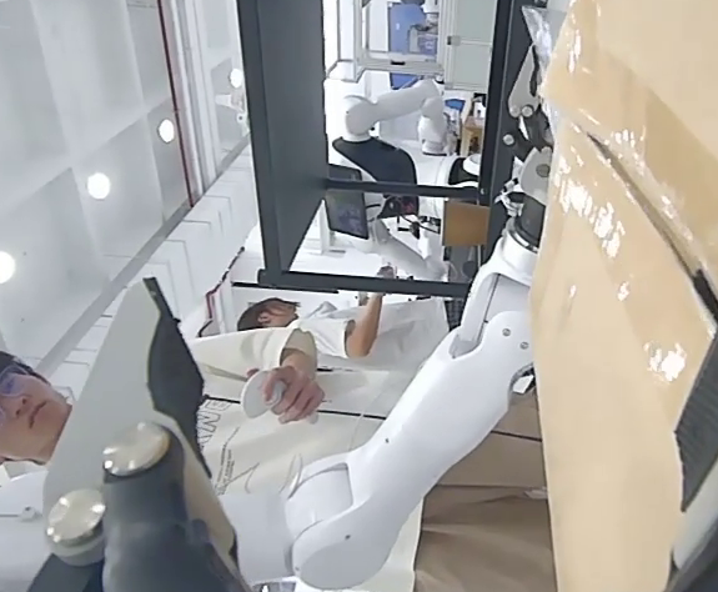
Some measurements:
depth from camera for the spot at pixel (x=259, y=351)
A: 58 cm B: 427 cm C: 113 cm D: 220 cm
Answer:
C
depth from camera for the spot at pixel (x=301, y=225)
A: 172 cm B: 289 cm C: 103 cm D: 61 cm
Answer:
C
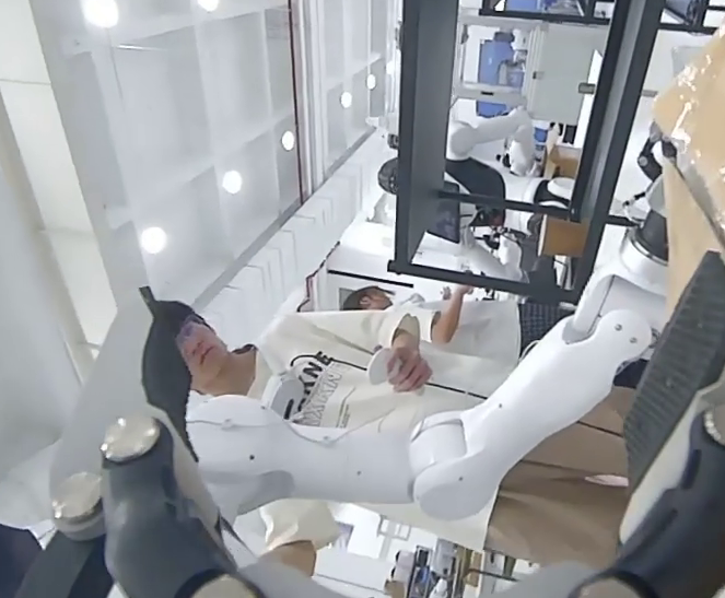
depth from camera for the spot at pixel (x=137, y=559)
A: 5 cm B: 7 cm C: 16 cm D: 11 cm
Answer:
B
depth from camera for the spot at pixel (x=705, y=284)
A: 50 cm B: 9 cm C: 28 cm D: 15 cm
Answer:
B
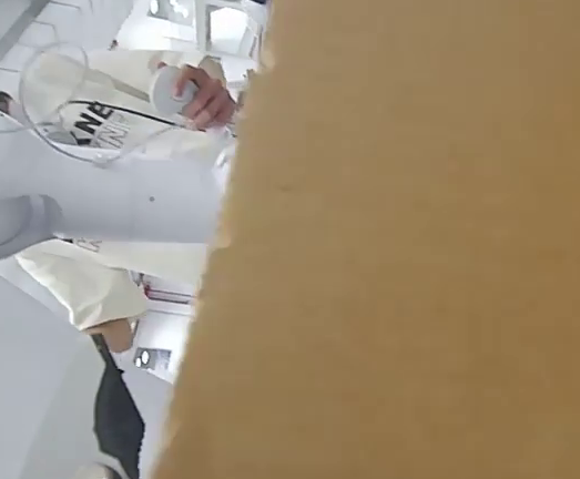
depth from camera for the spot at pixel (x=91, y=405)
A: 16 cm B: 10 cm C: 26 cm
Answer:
B
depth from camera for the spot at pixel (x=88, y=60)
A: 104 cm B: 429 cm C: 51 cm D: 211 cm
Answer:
A
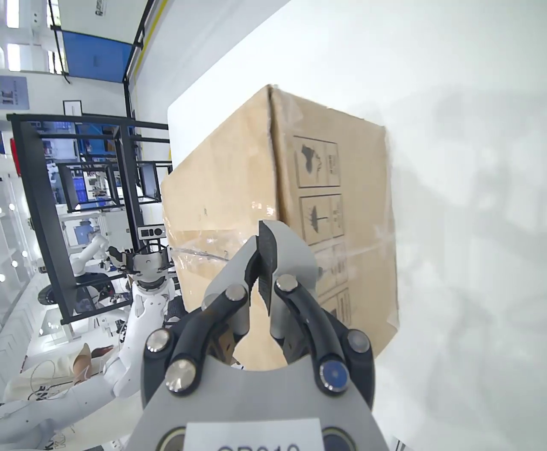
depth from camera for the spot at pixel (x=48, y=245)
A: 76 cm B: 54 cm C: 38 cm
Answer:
A
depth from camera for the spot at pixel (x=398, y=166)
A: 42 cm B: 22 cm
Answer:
B
